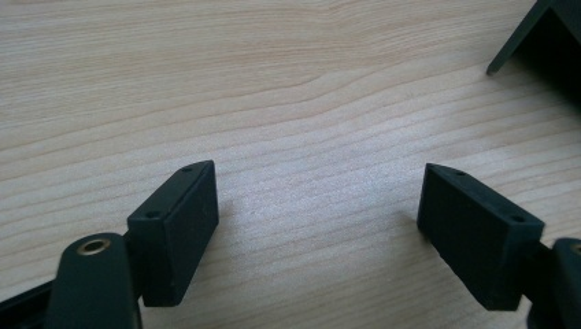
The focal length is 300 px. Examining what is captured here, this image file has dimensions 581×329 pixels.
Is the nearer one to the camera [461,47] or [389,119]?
[389,119]

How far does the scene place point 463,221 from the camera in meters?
0.073

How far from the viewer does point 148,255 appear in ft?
0.206

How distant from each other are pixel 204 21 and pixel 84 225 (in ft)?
0.377

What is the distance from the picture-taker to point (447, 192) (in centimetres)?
8.0

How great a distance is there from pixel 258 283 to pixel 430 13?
0.544ft

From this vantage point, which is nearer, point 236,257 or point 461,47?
point 236,257

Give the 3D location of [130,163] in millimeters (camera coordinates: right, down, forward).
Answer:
(-63, 0, 117)

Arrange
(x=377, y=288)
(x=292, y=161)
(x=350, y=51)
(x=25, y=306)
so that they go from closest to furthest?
(x=25, y=306), (x=377, y=288), (x=292, y=161), (x=350, y=51)

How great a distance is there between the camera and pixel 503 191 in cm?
11.4

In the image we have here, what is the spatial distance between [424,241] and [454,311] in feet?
0.075

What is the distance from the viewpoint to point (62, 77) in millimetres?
137

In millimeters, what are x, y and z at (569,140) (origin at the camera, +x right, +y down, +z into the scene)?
(118, -10, 125)

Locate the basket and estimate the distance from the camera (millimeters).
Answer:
(541, 34), 155 millimeters

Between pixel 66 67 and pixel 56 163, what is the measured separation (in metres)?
0.054

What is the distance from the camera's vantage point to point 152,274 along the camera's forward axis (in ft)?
0.211

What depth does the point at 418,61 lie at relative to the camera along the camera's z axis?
0.146 meters

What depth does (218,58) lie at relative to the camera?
0.145 metres
